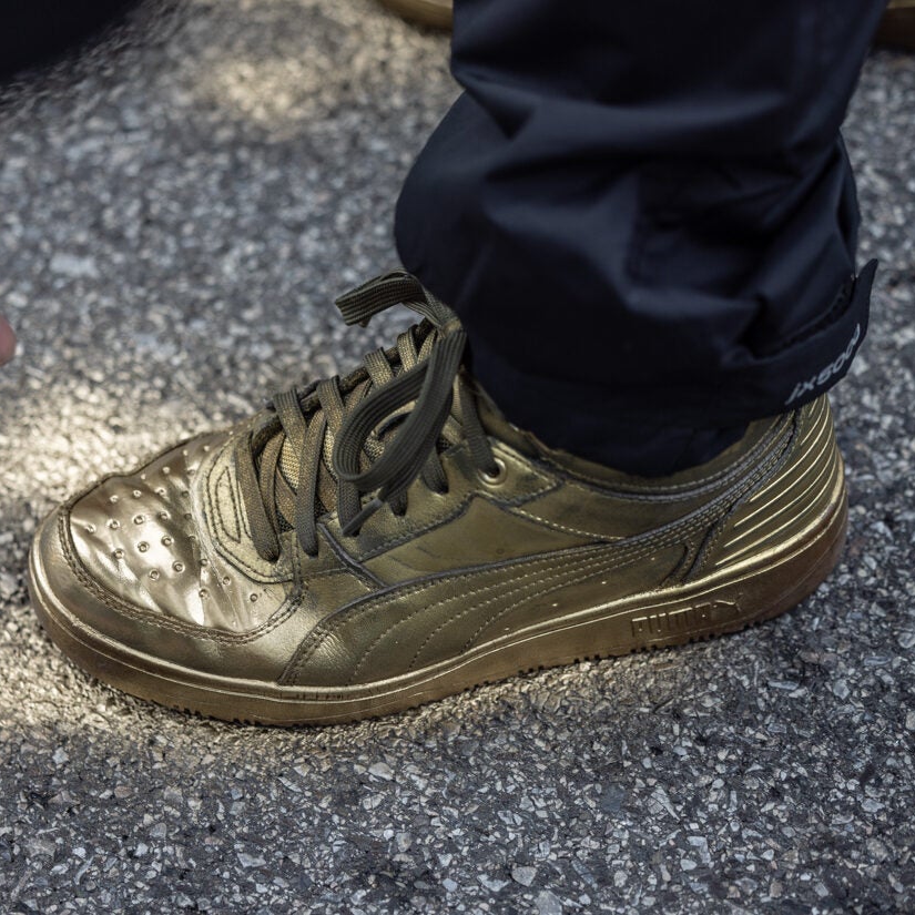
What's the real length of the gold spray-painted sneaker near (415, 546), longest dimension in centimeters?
33.5cm
